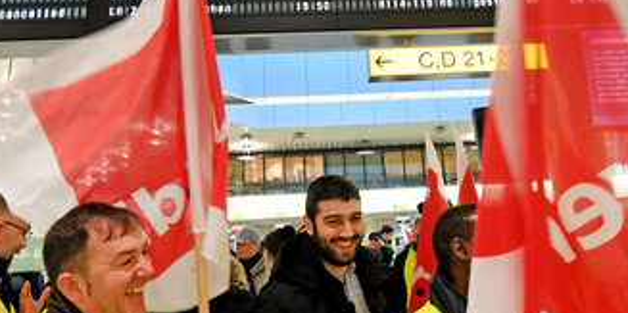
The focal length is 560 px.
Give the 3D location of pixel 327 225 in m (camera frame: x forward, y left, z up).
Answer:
(2.07, -0.05, -0.26)

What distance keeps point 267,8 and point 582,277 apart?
8.81ft

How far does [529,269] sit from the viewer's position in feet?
3.55

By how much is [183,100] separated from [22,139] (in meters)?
0.54

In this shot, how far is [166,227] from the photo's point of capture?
186 cm

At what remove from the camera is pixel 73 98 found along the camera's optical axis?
192 centimetres

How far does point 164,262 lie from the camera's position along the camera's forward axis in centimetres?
186

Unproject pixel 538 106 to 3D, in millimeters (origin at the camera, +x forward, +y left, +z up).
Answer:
(1129, -446, 97)

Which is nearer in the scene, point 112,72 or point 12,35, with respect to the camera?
point 112,72

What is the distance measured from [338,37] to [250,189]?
15.5m

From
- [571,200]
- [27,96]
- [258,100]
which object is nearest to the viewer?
[571,200]

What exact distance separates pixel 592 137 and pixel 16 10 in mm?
3211

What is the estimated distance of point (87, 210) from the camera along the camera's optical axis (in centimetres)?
148

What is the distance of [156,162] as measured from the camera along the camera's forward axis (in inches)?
74.5

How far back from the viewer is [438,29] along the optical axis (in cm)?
340

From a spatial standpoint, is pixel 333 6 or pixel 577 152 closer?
pixel 577 152

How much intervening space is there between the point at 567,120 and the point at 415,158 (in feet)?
58.7

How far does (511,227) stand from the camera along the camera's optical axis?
1140 millimetres

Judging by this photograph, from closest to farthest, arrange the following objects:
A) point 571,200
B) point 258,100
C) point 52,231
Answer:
1. point 571,200
2. point 52,231
3. point 258,100

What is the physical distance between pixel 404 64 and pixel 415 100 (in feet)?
33.2

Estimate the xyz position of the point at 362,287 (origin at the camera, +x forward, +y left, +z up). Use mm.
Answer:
(2262, -196, -536)

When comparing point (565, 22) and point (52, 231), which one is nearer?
point (565, 22)

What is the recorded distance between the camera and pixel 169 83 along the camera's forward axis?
1956 millimetres
